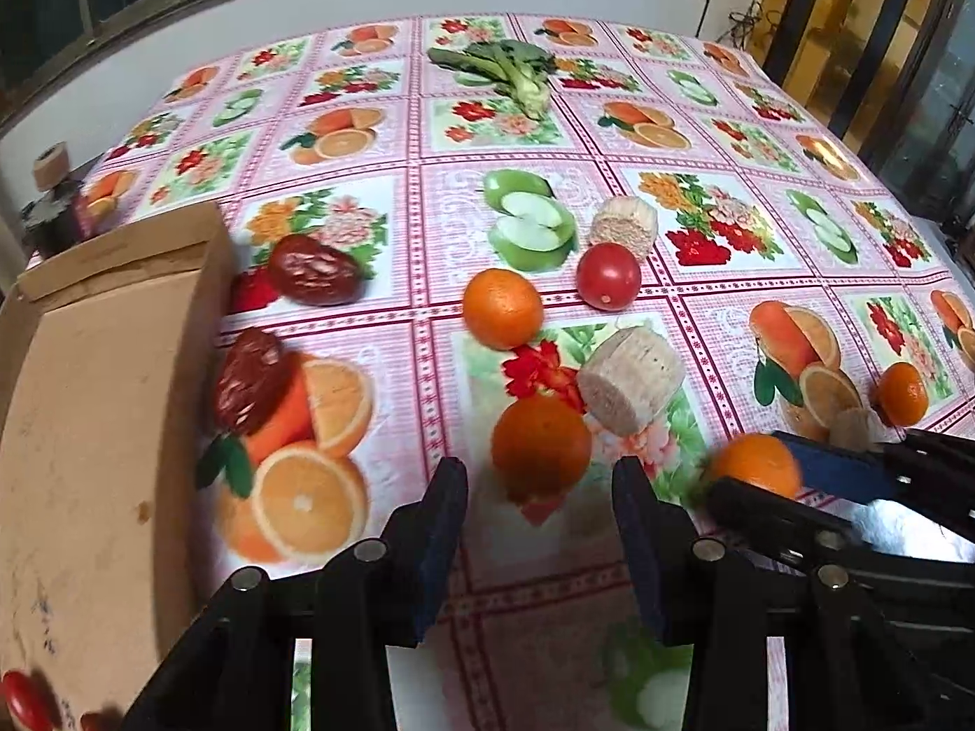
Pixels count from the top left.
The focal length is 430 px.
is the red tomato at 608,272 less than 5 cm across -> yes
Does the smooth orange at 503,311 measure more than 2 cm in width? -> yes
